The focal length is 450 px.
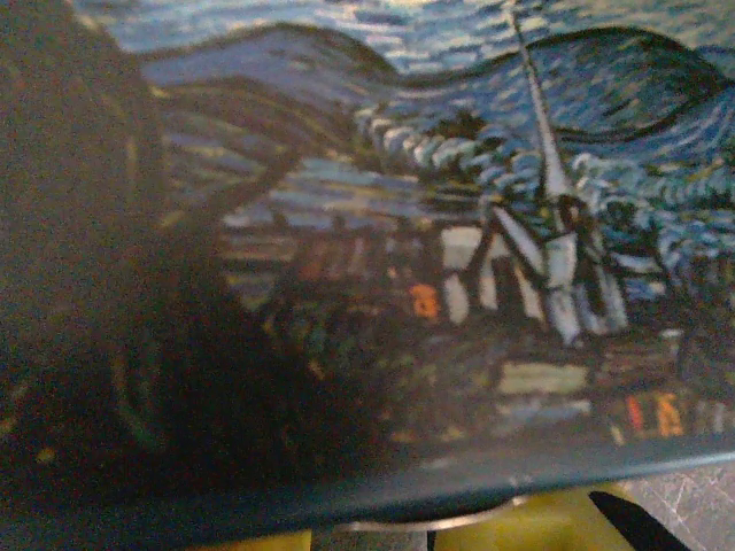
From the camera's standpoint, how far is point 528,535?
59 millimetres

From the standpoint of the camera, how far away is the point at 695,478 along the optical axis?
126mm

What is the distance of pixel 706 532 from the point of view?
0.12 metres

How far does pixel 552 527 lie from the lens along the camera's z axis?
0.06 metres
